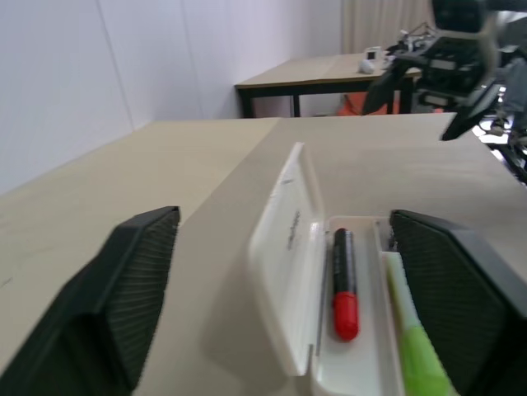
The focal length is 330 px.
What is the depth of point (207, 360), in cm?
21.3
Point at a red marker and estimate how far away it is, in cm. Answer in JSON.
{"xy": [344, 280], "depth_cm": 25.3}
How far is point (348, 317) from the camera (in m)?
0.22
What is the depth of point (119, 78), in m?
0.78
